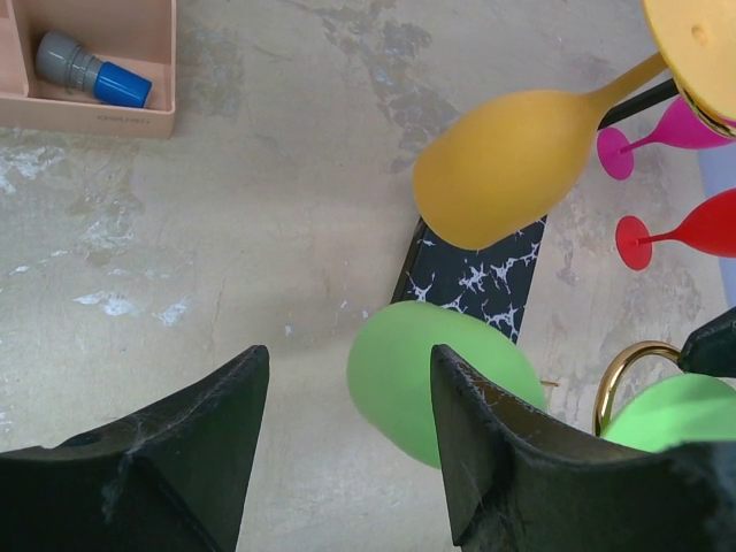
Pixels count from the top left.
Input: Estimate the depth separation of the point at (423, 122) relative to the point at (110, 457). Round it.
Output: about 40 cm
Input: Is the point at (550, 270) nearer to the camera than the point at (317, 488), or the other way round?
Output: the point at (317, 488)
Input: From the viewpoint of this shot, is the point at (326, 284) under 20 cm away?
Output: no
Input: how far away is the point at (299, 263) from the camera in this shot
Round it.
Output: about 38 cm
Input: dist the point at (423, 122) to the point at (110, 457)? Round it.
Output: about 45 cm
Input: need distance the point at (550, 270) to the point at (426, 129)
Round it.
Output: about 22 cm
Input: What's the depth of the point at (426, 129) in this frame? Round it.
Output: about 46 cm
